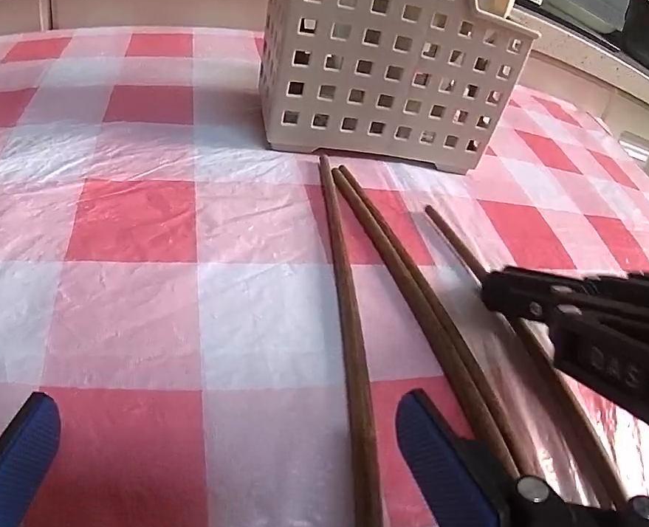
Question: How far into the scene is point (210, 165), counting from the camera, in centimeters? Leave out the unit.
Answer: 23.1

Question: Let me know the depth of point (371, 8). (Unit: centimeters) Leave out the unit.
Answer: 20.0

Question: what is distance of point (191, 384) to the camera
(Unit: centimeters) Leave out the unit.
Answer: 14.5

